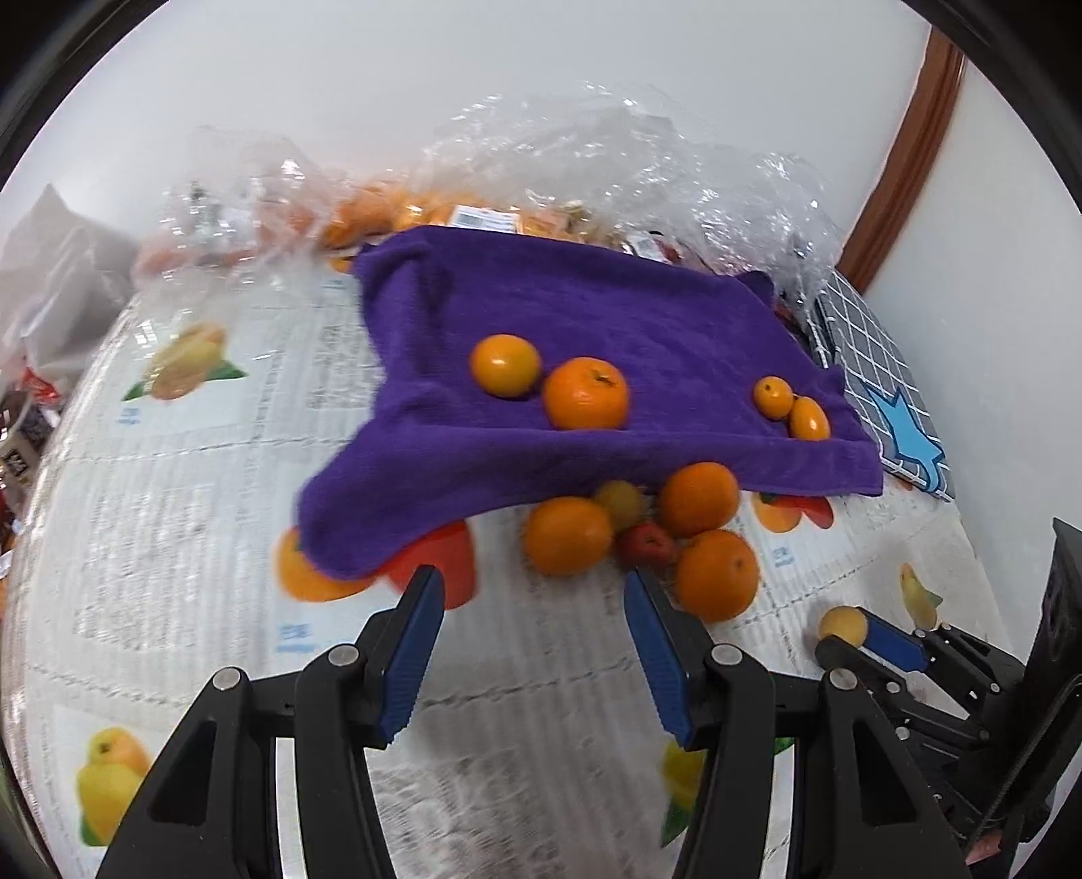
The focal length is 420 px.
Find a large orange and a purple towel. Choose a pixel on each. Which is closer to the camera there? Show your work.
Large orange: pixel (587, 395), depth ≈ 19.0 cm
Purple towel: pixel (441, 453), depth ≈ 14.8 cm
Comparison: 14.8 < 19.0
Closer: purple towel
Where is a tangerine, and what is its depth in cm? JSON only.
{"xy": [715, 584], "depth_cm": 15.5}
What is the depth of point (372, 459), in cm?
13.8
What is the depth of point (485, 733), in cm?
12.5
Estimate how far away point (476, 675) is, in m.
0.14
